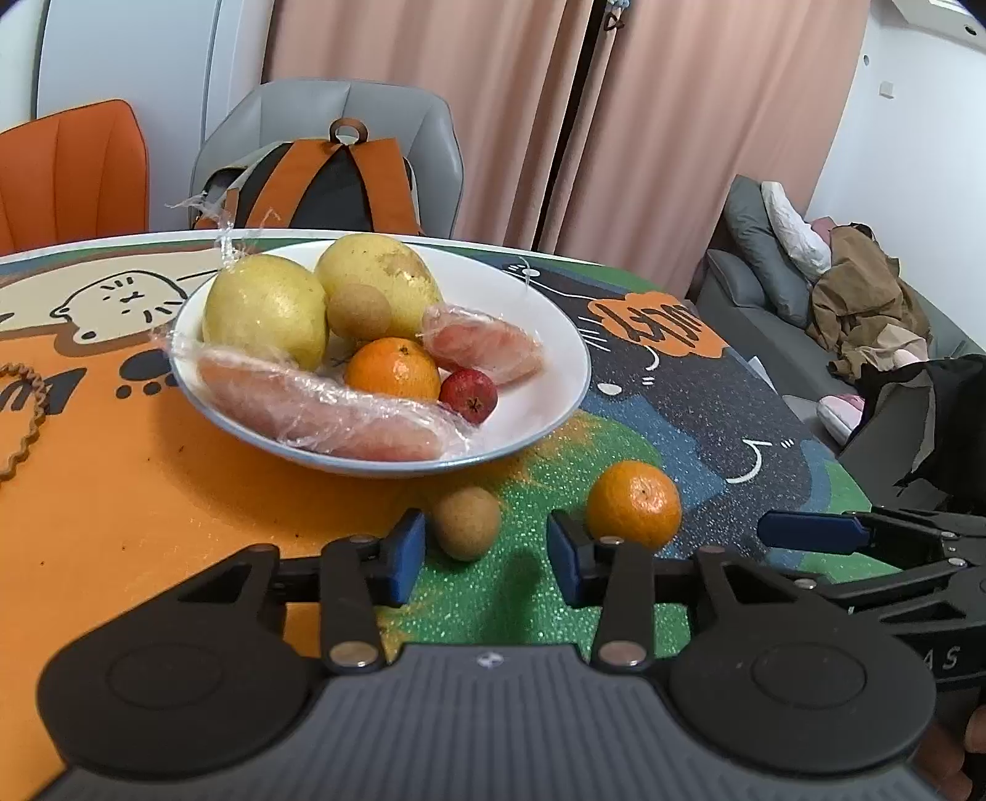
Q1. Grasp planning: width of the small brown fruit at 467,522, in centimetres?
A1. Best guess: 2.6 centimetres.

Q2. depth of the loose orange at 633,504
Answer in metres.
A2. Somewhere near 0.162 metres.

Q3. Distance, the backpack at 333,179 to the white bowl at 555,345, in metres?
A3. Somewhere around 0.539 metres.

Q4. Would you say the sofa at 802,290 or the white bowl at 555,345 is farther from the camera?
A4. Probably the sofa.

